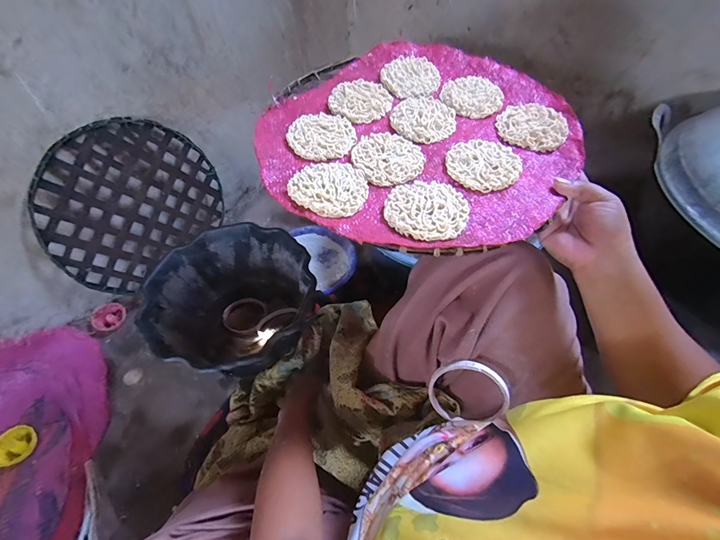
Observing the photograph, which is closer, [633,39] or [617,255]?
[617,255]

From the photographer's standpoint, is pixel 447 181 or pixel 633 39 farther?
pixel 633 39

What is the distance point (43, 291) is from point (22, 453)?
283 mm

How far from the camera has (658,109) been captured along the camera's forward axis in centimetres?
55.6

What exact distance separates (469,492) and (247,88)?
36.01 inches

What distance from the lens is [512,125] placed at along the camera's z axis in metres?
0.39

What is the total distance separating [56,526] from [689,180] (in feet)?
3.63

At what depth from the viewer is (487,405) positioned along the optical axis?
1.304ft

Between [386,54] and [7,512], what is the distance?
0.91 meters

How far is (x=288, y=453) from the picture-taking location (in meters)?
0.39

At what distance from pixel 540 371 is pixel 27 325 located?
88.8 cm

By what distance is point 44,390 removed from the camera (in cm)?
66.6

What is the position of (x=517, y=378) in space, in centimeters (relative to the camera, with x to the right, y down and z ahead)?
(17.7, 12.2, 38.5)

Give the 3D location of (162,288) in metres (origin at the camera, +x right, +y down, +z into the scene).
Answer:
(-0.344, 0.032, 0.597)

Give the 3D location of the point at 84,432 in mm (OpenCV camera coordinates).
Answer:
(-498, 294, 617)

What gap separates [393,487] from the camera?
360 millimetres

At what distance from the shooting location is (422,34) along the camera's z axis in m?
0.91

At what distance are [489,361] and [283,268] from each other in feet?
1.44

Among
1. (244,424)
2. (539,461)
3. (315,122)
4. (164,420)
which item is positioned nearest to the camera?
(539,461)

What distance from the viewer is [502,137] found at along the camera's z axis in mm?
388

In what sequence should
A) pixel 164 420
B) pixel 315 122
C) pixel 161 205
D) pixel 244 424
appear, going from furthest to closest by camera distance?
pixel 161 205 → pixel 164 420 → pixel 244 424 → pixel 315 122

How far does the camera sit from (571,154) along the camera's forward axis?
1.209 feet

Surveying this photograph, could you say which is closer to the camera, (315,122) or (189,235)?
(315,122)
